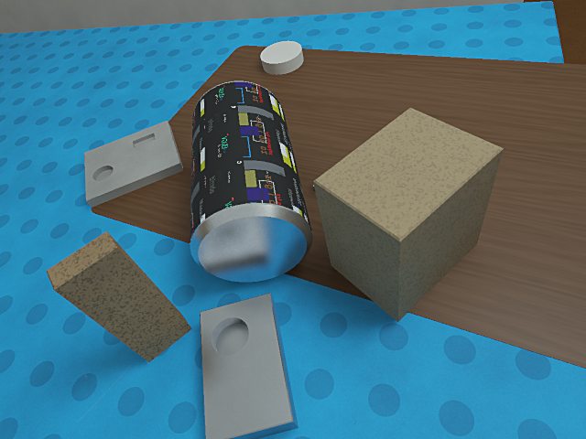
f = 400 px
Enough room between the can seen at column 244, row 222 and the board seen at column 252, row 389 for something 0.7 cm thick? Yes
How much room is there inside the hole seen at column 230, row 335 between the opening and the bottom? 0.7 cm
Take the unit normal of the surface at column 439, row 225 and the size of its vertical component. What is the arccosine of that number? 90 degrees
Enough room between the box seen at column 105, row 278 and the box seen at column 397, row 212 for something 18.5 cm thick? No
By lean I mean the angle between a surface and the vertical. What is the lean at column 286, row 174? 35 degrees
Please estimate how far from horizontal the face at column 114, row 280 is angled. 90 degrees
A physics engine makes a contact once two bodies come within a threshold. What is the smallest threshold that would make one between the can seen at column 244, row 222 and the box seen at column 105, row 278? 2.3 cm
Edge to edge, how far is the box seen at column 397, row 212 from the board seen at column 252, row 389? 4.0 cm
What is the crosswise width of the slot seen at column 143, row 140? 1.0 cm
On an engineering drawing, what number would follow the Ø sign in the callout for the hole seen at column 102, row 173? 1.7 cm
